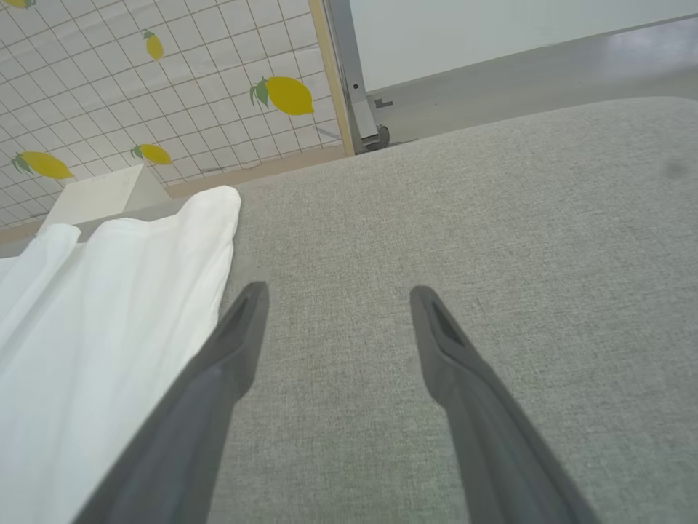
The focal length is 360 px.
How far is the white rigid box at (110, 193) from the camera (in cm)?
78.3
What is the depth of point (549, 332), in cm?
16.2
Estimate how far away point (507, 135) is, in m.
0.264
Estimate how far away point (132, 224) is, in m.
0.278
